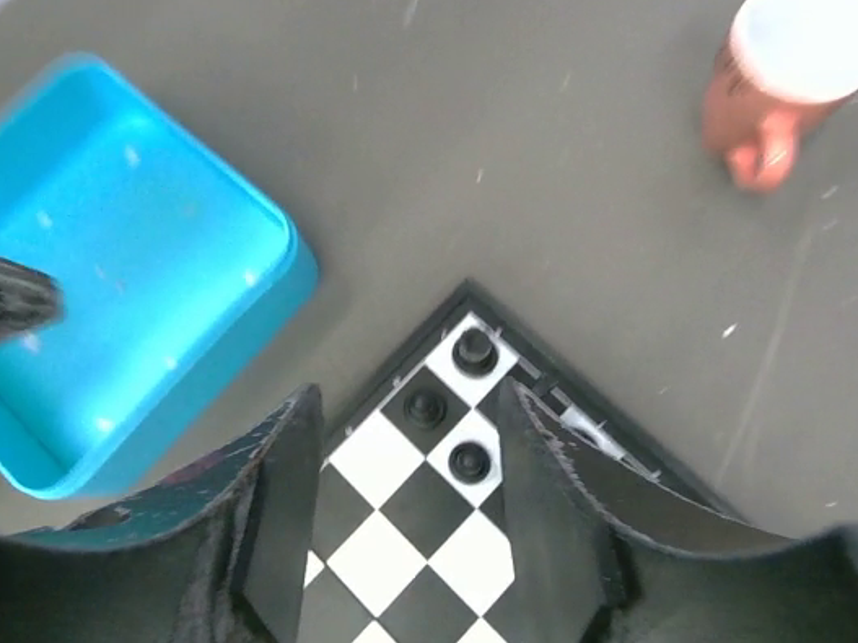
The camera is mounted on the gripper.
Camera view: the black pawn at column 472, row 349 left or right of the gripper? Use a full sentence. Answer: Aligning the TCP with the black pawn at column 472, row 349 requires a shift to the right.
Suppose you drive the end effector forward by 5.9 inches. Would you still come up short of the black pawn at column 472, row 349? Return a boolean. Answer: False
